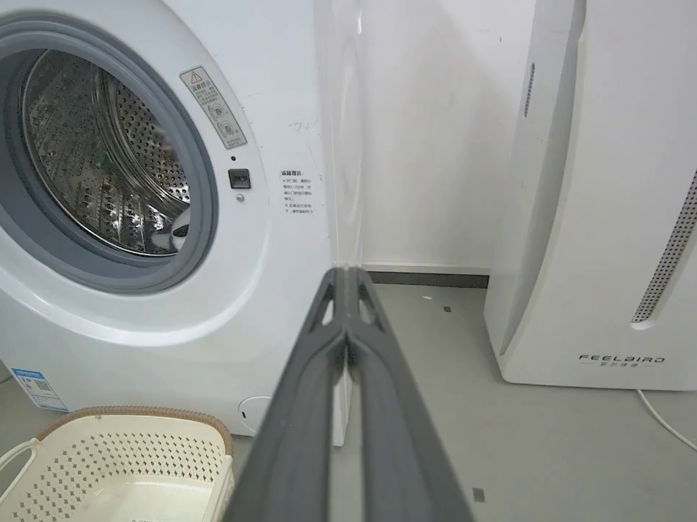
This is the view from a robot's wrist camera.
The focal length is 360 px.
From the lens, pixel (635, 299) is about 55cm away.
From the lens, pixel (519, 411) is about 66cm away.
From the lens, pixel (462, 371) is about 75cm away.
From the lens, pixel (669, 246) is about 50cm away.
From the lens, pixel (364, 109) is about 80cm away.
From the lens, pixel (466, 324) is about 87cm away.
